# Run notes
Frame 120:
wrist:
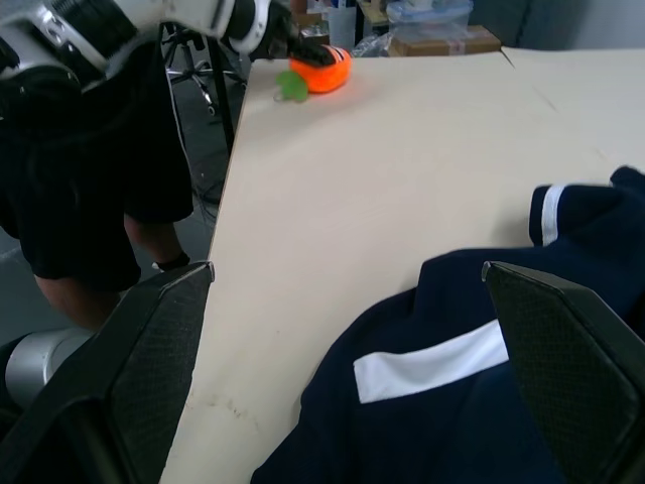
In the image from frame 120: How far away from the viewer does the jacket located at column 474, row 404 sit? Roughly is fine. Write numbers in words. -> Twenty centimetres
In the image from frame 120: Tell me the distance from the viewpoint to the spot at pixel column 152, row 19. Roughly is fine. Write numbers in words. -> Thirty-four centimetres
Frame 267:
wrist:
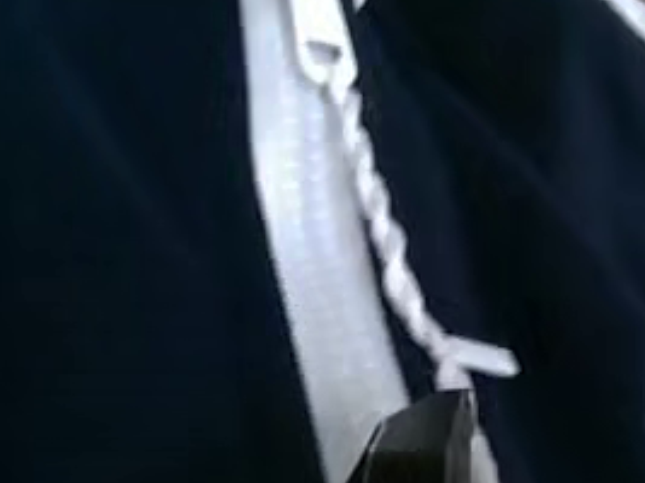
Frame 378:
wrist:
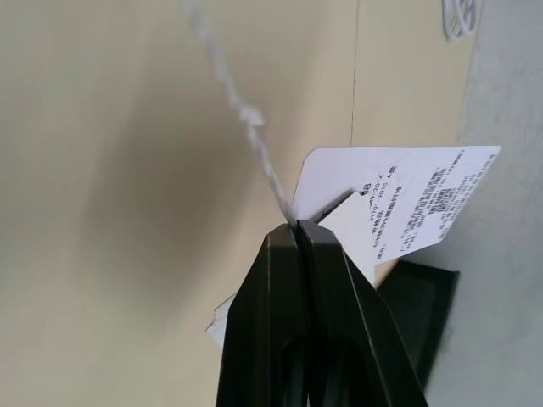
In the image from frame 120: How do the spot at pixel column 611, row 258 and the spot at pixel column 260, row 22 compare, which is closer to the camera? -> The spot at pixel column 611, row 258
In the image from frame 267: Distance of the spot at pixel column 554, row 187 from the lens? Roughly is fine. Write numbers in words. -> Twenty-one centimetres
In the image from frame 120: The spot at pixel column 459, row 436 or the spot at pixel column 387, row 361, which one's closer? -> The spot at pixel column 459, row 436
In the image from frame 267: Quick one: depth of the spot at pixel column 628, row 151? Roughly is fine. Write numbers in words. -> Twenty-four centimetres
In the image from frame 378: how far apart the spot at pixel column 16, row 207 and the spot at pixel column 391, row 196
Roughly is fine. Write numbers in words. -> Fourteen centimetres
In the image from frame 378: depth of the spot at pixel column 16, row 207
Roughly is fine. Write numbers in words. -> Eleven centimetres
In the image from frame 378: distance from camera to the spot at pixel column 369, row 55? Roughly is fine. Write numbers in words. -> Twenty-seven centimetres
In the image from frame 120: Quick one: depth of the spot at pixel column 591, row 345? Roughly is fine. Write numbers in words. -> Six centimetres
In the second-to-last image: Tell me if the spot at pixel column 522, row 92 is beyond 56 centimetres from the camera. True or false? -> False
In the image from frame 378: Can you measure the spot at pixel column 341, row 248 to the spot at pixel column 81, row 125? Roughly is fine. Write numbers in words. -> Eleven centimetres
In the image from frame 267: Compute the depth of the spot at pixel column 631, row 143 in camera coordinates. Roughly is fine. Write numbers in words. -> Twenty-four centimetres
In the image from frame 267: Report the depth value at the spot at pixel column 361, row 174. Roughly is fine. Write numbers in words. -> Seventeen centimetres
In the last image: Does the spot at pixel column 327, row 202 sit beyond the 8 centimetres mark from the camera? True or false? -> True
